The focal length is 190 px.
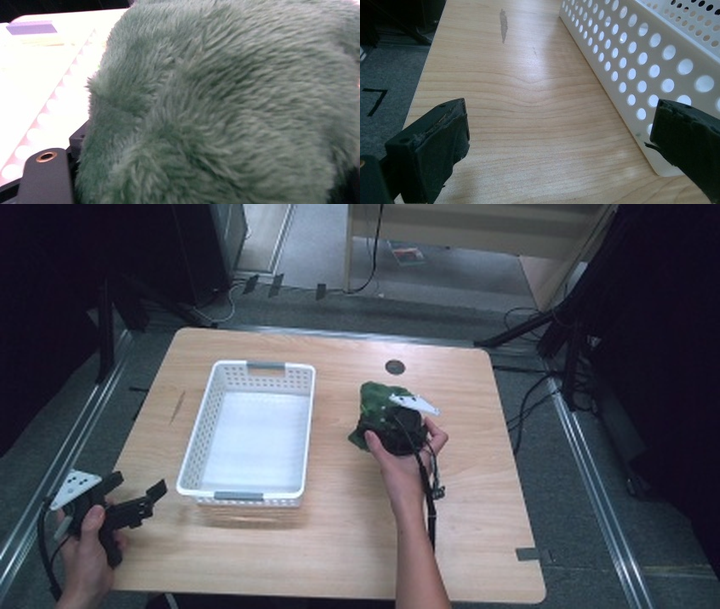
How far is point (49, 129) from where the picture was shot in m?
0.167

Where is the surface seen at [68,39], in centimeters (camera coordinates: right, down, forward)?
(-14.8, -8.3, 24.4)

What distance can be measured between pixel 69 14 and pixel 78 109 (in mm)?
333

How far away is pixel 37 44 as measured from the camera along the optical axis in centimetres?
26.3

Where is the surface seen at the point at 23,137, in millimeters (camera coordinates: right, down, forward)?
(-121, 28, 142)

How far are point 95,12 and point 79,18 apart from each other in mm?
37

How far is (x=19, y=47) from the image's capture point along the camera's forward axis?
0.271 metres

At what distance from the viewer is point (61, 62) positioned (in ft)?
0.916

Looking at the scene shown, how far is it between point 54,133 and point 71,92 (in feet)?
0.141

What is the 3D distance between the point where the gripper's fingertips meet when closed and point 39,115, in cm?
13.5

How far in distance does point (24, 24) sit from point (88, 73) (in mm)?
120

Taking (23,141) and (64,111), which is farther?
(64,111)

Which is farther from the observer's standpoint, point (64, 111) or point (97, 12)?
point (97, 12)

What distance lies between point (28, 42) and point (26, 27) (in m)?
0.031

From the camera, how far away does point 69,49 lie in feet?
0.839

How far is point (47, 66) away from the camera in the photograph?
11.54 inches

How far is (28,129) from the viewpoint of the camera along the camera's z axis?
145 millimetres

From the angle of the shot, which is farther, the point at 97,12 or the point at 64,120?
the point at 97,12

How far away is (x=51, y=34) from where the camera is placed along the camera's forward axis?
247 mm

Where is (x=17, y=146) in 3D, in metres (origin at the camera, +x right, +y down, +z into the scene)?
(-0.122, 0.034, 0.137)

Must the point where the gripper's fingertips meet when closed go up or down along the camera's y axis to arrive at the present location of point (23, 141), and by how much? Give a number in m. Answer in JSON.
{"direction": "down", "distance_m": 0.025}

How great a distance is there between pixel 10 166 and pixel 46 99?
0.056 metres

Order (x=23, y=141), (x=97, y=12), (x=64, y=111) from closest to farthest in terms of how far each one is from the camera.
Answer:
(x=23, y=141)
(x=64, y=111)
(x=97, y=12)

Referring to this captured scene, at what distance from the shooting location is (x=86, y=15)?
1.319 feet

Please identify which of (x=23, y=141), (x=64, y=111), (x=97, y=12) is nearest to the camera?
(x=23, y=141)

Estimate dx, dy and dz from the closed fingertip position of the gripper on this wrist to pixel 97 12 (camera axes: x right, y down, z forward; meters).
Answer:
(-0.189, -0.200, 0.289)
